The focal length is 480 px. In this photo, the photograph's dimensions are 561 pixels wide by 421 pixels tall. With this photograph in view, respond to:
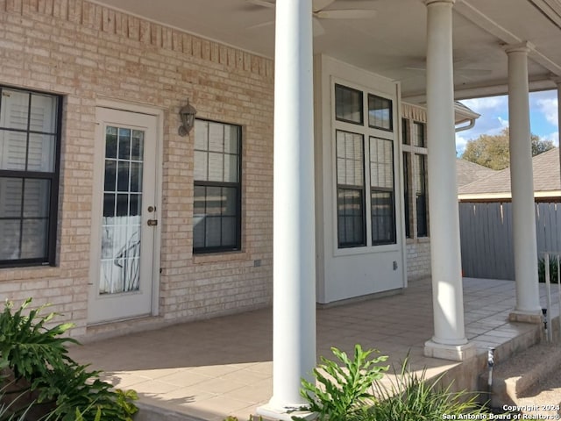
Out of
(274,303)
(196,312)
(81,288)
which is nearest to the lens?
(274,303)

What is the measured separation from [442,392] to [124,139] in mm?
4018

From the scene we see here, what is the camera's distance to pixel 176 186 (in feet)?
18.4

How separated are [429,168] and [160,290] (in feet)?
10.6

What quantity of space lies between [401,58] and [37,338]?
5837mm

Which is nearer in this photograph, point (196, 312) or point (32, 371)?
point (32, 371)

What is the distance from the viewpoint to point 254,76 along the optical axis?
6645 mm

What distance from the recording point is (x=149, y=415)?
9.92 ft

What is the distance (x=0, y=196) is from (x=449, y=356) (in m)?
4.20

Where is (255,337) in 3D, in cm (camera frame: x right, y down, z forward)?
(-26, 131, 495)

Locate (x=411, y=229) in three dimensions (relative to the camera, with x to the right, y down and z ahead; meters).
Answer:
(2.68, 0.39, 9.80)

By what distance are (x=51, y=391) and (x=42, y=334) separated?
0.43 m

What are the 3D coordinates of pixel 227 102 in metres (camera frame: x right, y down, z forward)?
(-0.69, -1.41, 6.25)

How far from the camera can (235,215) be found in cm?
643

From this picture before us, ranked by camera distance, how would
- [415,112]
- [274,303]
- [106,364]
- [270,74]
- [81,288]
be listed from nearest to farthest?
[274,303]
[106,364]
[81,288]
[270,74]
[415,112]

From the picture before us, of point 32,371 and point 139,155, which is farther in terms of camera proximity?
point 139,155

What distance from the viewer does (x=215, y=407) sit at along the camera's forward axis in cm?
299

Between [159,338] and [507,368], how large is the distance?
131 inches

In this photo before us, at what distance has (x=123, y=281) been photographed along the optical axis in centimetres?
523

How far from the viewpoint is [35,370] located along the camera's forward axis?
122 inches

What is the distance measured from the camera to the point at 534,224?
574cm

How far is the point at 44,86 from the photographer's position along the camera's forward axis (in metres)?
4.56

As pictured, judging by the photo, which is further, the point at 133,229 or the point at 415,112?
the point at 415,112
